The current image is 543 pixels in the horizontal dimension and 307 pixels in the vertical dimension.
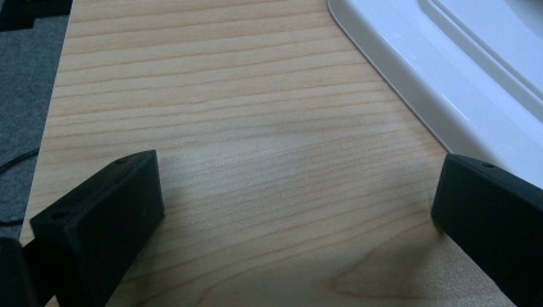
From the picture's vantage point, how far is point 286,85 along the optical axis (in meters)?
0.121

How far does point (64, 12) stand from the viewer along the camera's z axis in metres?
1.017

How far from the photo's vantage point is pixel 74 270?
0.181 ft

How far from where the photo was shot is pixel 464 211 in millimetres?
74

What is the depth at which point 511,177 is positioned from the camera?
6.7 centimetres

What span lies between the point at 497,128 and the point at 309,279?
92mm

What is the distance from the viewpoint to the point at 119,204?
6.6cm

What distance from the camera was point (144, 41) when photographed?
0.131 m

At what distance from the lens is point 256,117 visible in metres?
0.115

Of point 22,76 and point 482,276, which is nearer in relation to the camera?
point 482,276

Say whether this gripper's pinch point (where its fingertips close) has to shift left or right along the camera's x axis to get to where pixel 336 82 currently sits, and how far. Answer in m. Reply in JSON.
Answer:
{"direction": "right", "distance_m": 0.019}

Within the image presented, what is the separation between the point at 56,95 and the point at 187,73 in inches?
2.19

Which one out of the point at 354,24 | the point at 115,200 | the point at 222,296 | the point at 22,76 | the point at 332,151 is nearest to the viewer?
the point at 115,200

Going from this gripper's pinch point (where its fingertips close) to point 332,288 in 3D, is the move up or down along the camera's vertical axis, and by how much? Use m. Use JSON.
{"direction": "down", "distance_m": 0.036}

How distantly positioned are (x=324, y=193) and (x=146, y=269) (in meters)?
0.065

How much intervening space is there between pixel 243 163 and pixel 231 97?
31 mm

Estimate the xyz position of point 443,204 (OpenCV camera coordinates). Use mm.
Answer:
(51, 15, 82)

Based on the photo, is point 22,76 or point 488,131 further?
point 22,76

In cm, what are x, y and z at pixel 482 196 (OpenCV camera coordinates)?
(5.2, 1.0, 6.8)

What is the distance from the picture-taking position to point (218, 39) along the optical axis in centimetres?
13.2

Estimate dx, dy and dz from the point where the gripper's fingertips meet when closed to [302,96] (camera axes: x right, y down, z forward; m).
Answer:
(0.004, -0.032, 0.006)

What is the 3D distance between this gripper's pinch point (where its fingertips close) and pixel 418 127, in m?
0.054

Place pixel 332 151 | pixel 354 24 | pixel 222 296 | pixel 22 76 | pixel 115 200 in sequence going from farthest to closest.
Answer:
pixel 22 76
pixel 354 24
pixel 332 151
pixel 222 296
pixel 115 200

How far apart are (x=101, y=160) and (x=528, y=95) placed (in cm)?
17.7

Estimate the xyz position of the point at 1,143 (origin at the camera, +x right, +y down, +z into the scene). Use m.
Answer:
(-0.767, -0.028, 0.786)

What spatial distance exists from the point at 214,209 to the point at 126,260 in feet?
0.115

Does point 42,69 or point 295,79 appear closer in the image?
point 295,79
